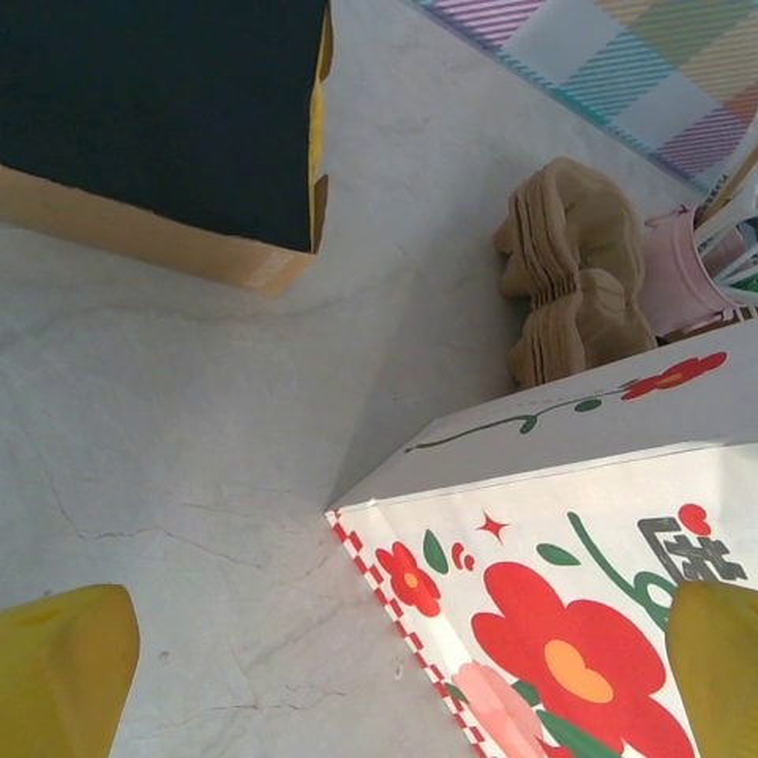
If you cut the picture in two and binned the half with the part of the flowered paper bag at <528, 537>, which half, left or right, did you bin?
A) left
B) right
B
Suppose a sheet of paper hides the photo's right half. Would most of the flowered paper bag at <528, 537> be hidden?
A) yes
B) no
A
